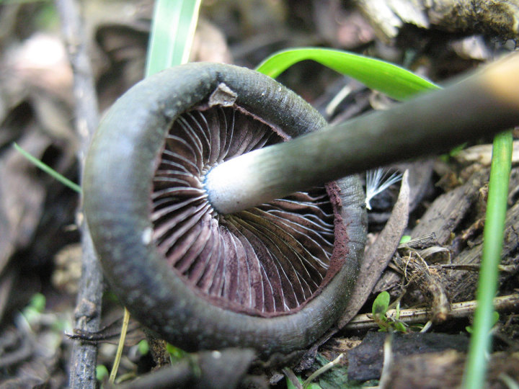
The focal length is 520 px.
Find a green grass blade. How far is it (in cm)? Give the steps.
Location: (489, 261)
Edge pixels: (474, 388), (504, 133)
Size in the image = √((504 - 474)² + (388 - 133)²) = 257 px
Physical size ≈ 2.3 cm
Distance = focal length × physical size / size in the image = 520 × 2.3 / 257 = 4.7 cm
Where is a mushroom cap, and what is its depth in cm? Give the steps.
Location: (206, 246)
Edge pixels: (128, 91), (308, 343)
Size in the image = √((308 - 128)² + (343 - 91)²) = 310 px
Physical size ≈ 3.1 cm
Distance = focal length × physical size / size in the image = 520 × 3.1 / 310 = 5.2 cm
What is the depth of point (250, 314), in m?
0.049
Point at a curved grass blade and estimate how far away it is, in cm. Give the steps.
Location: (354, 69)
Edge pixels: (267, 57), (437, 86)
Size in the image = √((437 - 267)² + (86 - 57)²) = 172 px
Physical size ≈ 2.1 cm
Distance = focal length × physical size / size in the image = 520 × 2.1 / 172 = 6.3 cm
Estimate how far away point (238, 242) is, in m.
0.057
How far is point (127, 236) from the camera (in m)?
0.045
